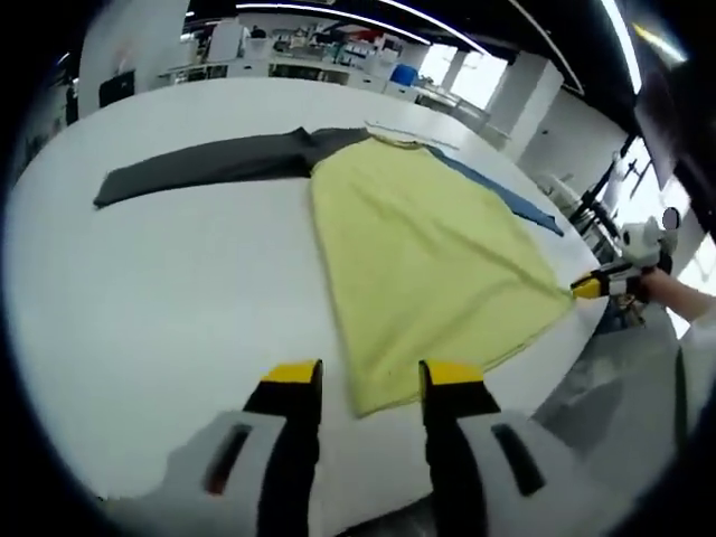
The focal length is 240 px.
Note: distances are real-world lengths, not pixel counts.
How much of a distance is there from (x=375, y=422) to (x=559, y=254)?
0.499 metres

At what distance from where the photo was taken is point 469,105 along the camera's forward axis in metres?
2.237

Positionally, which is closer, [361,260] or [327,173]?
[361,260]

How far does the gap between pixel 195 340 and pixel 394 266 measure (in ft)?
0.551

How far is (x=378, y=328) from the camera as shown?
164mm

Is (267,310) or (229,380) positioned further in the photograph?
(267,310)

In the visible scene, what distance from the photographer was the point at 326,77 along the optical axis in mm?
2356

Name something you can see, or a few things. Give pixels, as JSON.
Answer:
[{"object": "shelves", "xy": [324, 50]}]

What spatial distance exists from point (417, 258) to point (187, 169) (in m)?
0.289

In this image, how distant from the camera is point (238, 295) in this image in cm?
14.8

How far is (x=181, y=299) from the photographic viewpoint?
0.128 meters

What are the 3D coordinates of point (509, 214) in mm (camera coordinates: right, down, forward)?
(253, -86, 365)

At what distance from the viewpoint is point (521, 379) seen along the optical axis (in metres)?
0.169

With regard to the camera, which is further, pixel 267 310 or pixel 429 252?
pixel 429 252

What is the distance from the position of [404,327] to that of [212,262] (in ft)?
0.516

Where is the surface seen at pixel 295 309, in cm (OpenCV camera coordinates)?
(-5.1, 3.3, 15.7)

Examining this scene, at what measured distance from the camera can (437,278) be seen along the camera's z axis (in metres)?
0.212

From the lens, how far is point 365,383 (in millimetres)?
137
